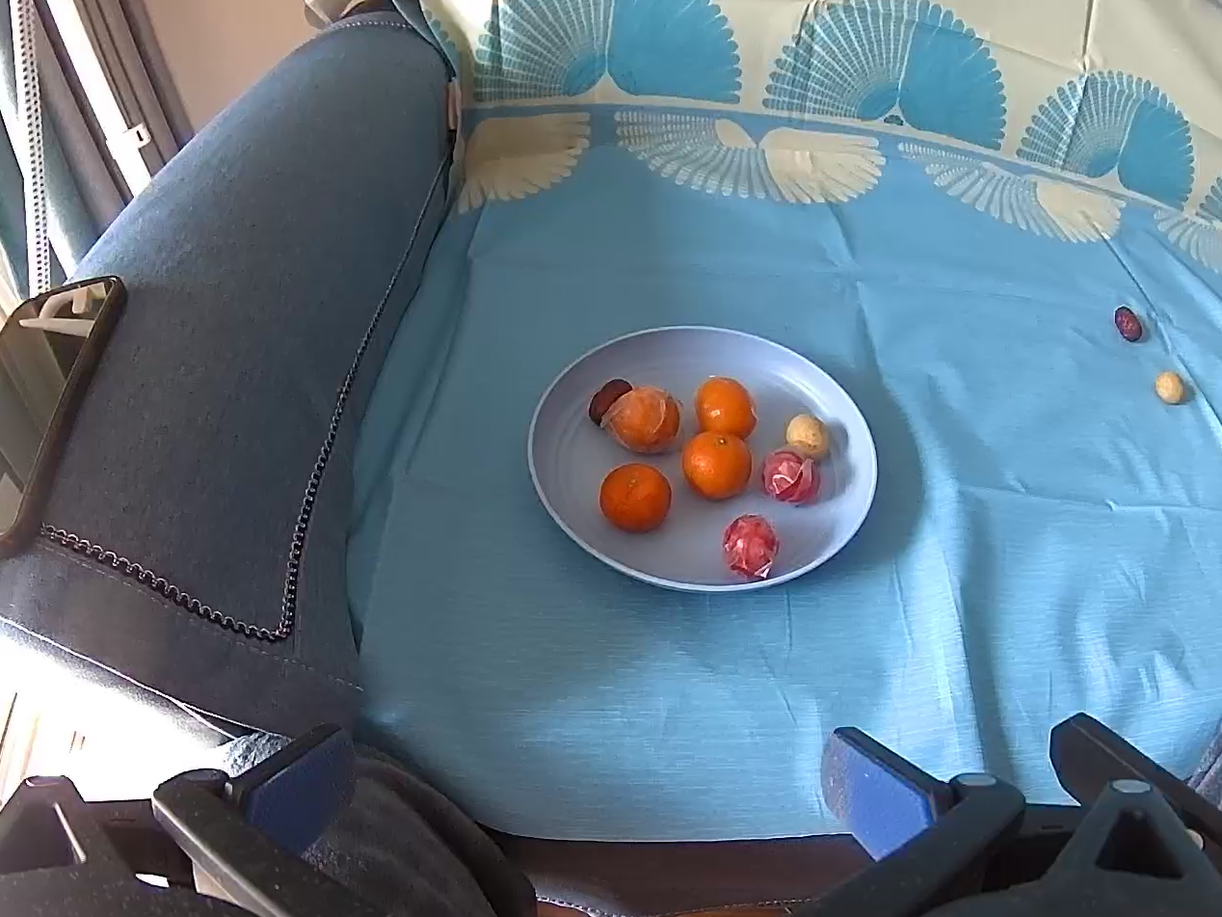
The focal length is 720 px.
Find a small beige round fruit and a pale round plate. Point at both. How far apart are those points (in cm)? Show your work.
Small beige round fruit: at (809, 435), depth ≈ 40.1 cm
Pale round plate: at (573, 452), depth ≈ 41.3 cm
Offset across the image ≈ 13.7 cm
Depth offset = 41.3 − 40.1 = 1.2 cm
Distance = √(offset across the image² + depth offset²) = √(13.7² + 1.2²) = 13.8 cm
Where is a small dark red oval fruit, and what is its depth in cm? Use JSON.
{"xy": [616, 387], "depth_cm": 42.9}
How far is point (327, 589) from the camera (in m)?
0.35
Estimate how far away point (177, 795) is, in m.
0.08
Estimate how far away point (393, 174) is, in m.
0.48
